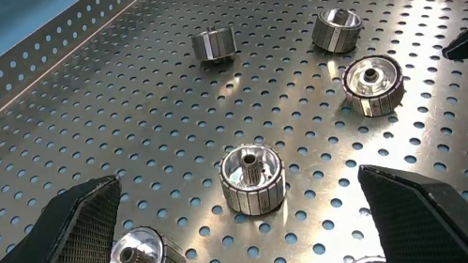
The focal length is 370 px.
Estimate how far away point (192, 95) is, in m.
0.296
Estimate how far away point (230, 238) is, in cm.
20.6
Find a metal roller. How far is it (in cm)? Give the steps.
Position in the image: (338, 26)
Edge pixels: (315, 23), (357, 36)
Apparent size = √((357 − 315)² + (36 − 23)²) = 44 px
Actual size ≈ 3.4 cm
Depth = focal length × actual size ÷ apparent size = 370 × 3.4 ÷ 44 = 28.6 cm
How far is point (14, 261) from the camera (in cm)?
6.5
